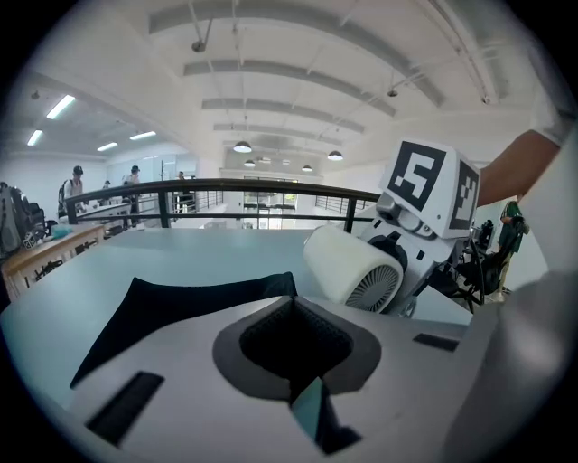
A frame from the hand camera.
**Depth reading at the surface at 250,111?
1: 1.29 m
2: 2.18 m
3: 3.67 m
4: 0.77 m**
3: 3.67 m

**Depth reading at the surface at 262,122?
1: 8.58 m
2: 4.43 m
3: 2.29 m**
2: 4.43 m

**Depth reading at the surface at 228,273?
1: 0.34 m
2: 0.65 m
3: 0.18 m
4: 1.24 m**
1: 0.34 m

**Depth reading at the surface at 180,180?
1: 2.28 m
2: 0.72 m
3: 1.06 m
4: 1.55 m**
2: 0.72 m

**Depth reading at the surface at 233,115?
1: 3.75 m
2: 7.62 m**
1: 3.75 m

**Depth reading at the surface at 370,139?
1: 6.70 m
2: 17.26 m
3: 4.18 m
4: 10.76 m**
3: 4.18 m

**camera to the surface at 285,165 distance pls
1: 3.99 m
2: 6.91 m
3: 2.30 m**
2: 6.91 m

